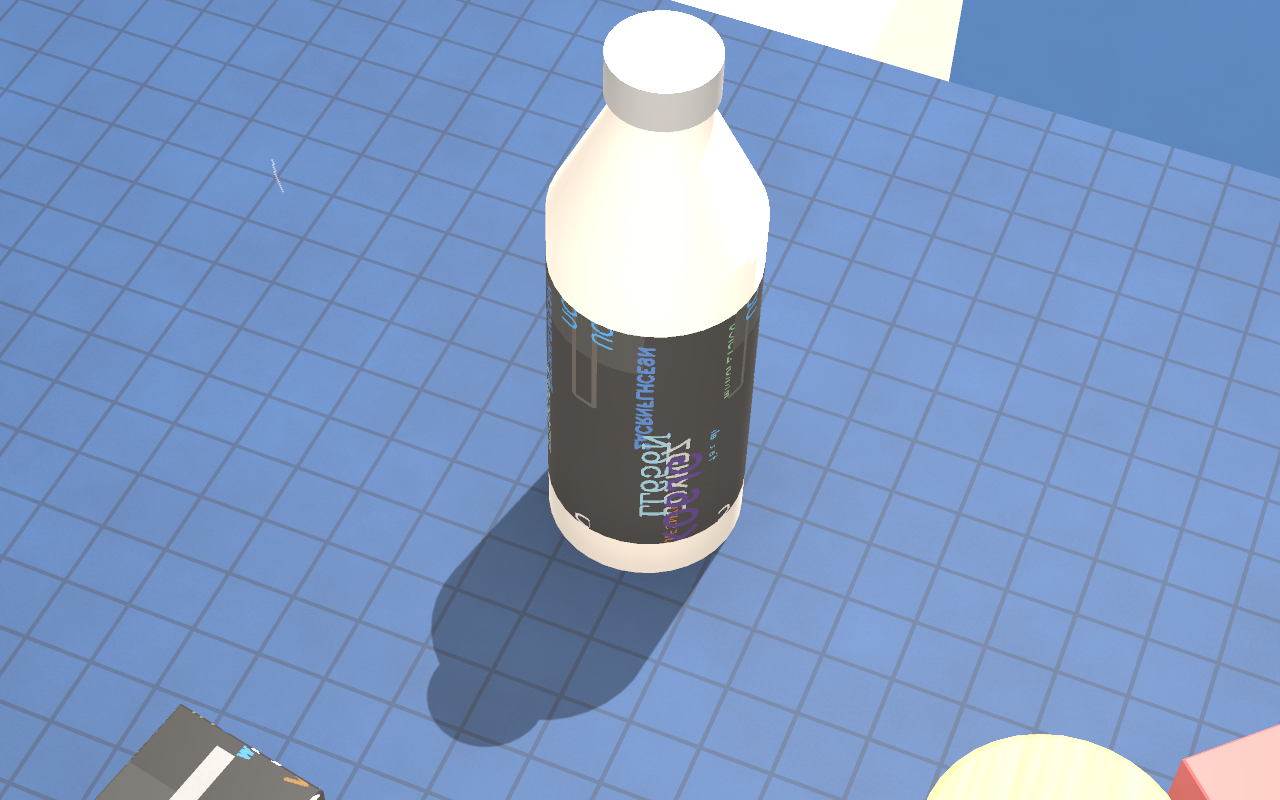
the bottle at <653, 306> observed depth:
590 mm
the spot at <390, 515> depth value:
695 mm
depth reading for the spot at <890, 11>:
2232 mm
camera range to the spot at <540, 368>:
733 mm
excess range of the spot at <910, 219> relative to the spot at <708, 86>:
223 mm
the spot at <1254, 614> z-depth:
680 mm
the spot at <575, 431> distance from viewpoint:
645 mm
